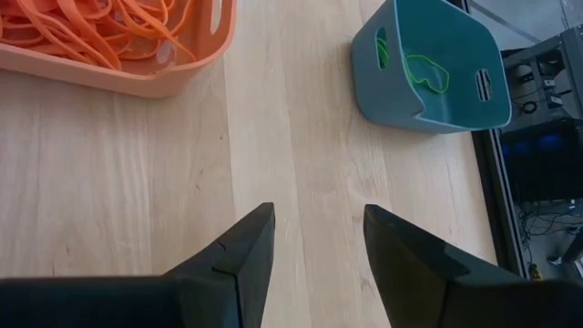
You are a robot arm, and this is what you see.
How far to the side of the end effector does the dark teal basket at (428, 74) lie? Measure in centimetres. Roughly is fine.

right: 13 cm

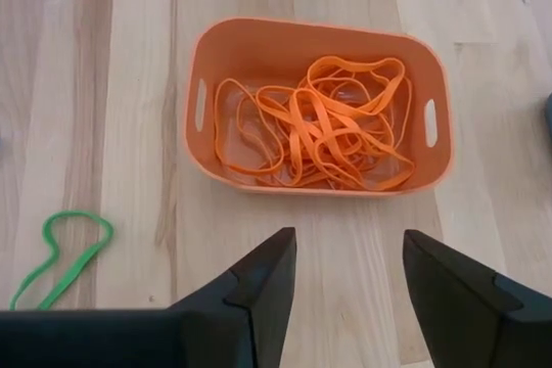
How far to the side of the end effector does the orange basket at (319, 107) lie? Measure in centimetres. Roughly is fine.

left: 1 cm

